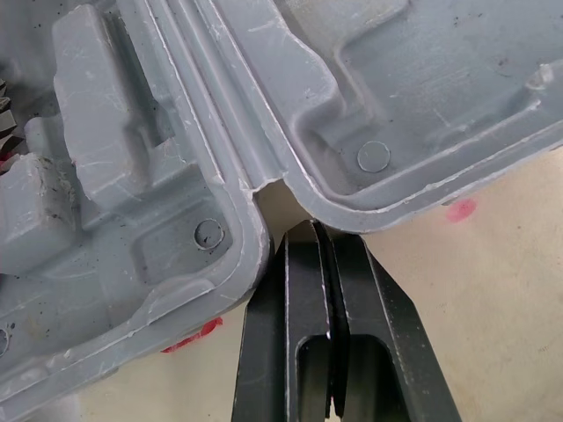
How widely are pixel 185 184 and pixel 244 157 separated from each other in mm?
30

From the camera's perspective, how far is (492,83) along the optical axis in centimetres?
8.5

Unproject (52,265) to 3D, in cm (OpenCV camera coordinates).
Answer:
(-7.5, 1.8, 11.2)

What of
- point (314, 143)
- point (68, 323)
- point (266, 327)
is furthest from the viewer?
point (68, 323)

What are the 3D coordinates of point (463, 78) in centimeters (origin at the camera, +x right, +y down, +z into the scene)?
(4.6, -3.4, 8.7)

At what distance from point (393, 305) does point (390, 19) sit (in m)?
0.078

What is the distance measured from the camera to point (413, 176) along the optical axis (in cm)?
7.0

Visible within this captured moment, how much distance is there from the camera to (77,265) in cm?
11.1

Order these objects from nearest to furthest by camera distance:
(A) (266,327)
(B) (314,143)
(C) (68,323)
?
(A) (266,327)
(B) (314,143)
(C) (68,323)

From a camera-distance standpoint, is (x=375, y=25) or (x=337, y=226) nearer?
(x=337, y=226)

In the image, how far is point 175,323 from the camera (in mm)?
70

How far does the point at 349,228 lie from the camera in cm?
6.8

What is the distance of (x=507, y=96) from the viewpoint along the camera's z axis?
8.2 centimetres

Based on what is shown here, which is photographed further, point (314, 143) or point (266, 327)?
point (314, 143)

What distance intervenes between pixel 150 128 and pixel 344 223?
0.070 m

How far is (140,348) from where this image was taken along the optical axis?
0.070 m

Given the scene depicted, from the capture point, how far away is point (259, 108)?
0.081 metres

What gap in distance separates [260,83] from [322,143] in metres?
0.021

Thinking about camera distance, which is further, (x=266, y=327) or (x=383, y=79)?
(x=383, y=79)

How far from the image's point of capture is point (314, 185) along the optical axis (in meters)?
0.072

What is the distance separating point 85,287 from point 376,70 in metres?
0.106

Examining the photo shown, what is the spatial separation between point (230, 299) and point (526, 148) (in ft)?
0.209

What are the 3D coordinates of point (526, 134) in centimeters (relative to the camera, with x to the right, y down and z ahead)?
(4.7, -1.5, 6.5)
